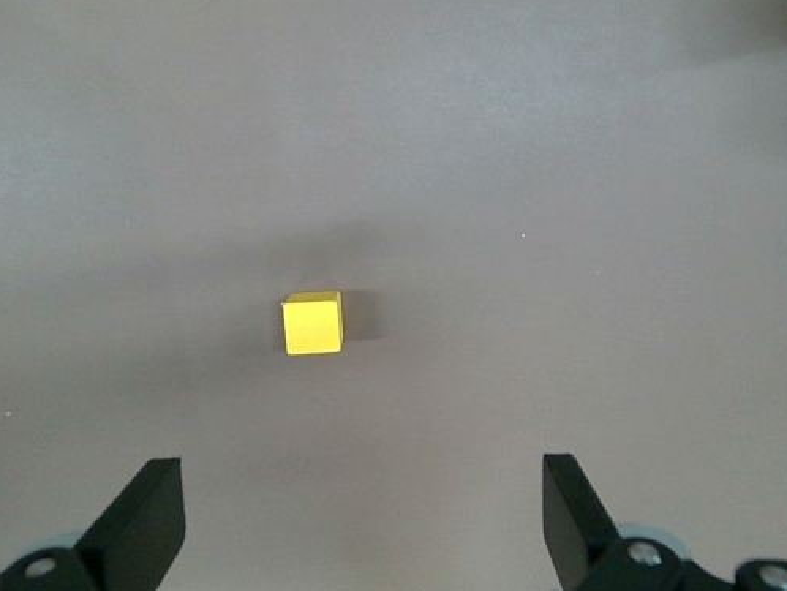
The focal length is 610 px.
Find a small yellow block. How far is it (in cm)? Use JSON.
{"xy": [313, 313], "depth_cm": 56.0}
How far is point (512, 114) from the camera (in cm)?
57.7
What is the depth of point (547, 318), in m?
0.61
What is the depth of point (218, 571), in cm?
65.8
